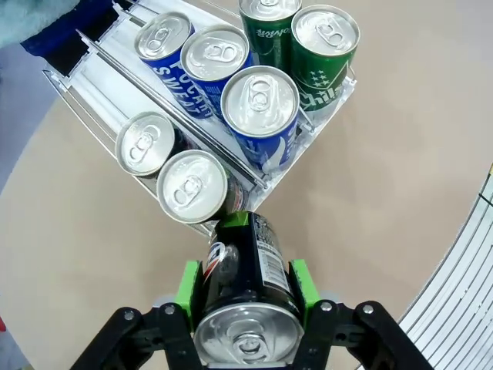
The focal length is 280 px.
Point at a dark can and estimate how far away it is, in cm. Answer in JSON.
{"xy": [197, 192], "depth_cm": 19.1}
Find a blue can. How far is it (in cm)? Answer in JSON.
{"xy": [260, 98], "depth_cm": 17.5}
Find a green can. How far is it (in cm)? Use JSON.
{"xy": [326, 32], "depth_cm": 17.8}
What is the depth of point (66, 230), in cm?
33.8
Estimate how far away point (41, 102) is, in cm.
38.0
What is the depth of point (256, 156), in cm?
23.0
